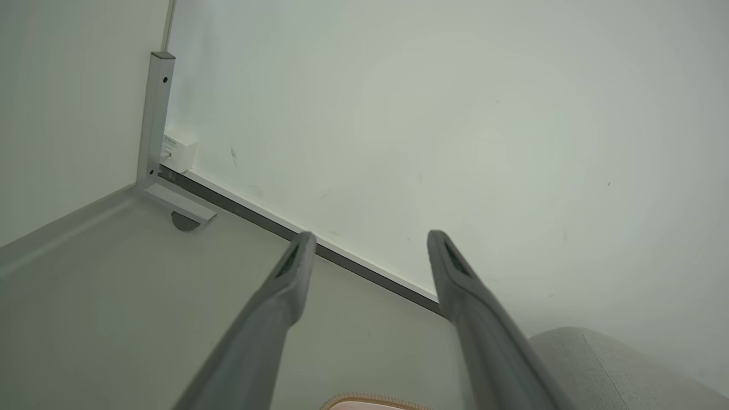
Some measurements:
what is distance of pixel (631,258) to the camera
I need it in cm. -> 75.2 cm, roughly.
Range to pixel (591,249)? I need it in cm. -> It's roughly 75.4 cm from the lens.
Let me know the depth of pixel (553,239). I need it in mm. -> Looks like 755 mm.
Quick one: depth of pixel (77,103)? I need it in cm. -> Around 40.7 cm.
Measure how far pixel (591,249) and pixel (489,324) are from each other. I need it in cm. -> That's roughly 91.6 cm.
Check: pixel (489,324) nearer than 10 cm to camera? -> yes
